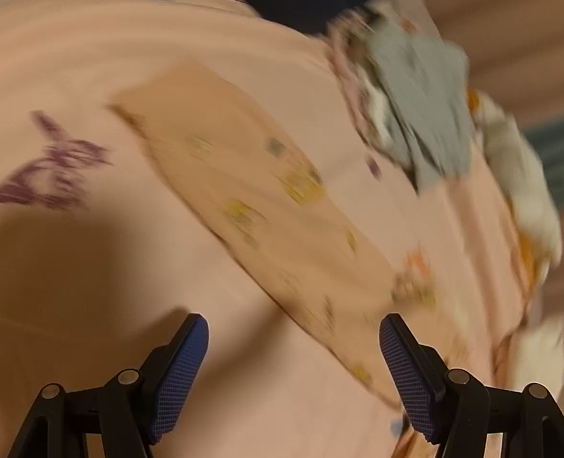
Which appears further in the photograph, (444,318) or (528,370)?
(528,370)

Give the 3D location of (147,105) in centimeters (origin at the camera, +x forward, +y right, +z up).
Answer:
(14.4, -7.6, 7.0)

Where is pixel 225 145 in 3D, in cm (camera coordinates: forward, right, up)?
(17.2, -3.4, 5.0)

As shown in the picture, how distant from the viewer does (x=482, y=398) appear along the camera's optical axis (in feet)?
0.183

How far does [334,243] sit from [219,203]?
0.097 m

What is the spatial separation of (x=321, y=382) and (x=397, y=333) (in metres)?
0.099

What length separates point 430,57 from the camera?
0.360m

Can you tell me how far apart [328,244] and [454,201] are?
1.243ft

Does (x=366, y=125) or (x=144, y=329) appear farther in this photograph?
(x=366, y=125)

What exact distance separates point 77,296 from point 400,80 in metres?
0.387

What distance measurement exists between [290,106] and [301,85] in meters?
0.042

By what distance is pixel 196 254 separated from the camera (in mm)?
142

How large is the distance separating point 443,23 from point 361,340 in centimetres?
131.4

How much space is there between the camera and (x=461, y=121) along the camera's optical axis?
400mm

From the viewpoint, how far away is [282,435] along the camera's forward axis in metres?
0.138

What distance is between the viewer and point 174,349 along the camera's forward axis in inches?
3.45

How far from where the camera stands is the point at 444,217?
17.46 inches

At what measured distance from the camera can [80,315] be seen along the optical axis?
96 millimetres

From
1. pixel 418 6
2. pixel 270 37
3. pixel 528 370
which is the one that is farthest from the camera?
pixel 418 6

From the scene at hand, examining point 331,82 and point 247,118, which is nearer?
point 247,118

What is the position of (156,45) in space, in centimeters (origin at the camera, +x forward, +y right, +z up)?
(15.7, -8.5, 12.3)

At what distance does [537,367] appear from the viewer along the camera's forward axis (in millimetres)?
410

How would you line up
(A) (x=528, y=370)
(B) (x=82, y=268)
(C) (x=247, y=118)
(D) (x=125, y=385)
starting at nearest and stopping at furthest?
(D) (x=125, y=385), (B) (x=82, y=268), (C) (x=247, y=118), (A) (x=528, y=370)
